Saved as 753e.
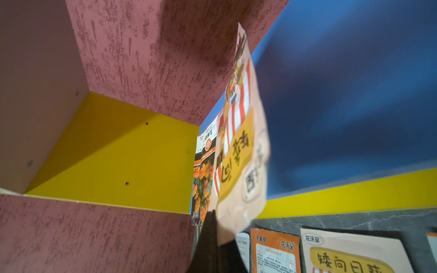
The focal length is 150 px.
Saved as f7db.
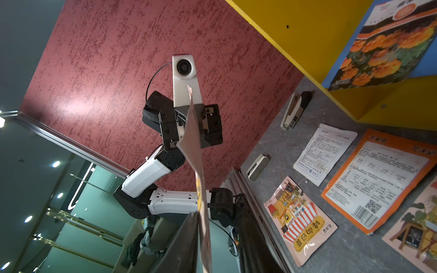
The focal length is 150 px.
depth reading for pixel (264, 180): 54.5 centimeters
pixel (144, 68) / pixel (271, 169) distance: 64.4 centimeters
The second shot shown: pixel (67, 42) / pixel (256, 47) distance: 77.3 centimeters
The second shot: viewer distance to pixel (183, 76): 24.3 centimeters
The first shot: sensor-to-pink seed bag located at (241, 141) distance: 8.3 centimeters
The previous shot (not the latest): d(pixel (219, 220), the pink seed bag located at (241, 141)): 4.0 centimeters
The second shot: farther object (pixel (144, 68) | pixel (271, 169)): Pixel (144, 68)
